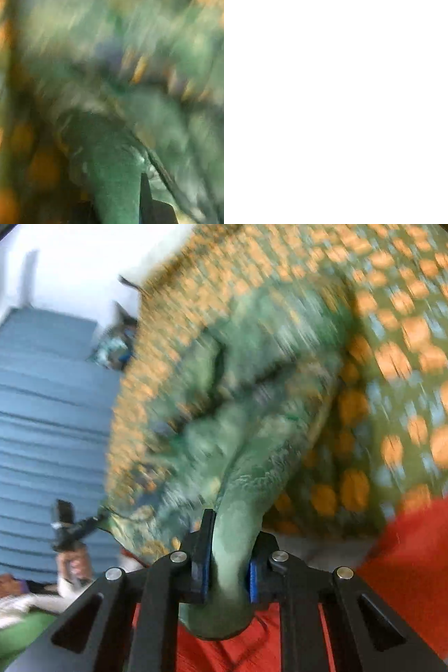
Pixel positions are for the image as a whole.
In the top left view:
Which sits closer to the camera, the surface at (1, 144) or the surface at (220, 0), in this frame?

The surface at (1, 144).

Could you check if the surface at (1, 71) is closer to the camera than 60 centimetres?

Yes.

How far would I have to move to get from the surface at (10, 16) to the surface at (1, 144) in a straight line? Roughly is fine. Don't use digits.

Sixteen centimetres.

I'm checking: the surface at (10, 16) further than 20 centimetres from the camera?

Yes.

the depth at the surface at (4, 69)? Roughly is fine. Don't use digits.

Twenty-seven centimetres.

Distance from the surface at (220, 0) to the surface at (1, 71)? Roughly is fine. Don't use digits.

Sixty-seven centimetres.

